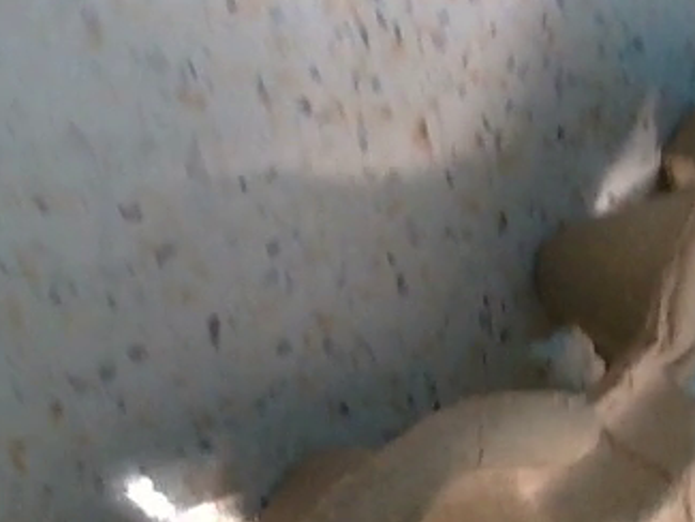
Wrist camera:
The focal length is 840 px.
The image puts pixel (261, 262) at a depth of 125 mm.
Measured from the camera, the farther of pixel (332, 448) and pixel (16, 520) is pixel (332, 448).
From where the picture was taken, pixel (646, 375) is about 130 mm away.
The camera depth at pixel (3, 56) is 99 mm.
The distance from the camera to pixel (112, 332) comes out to 112 mm.
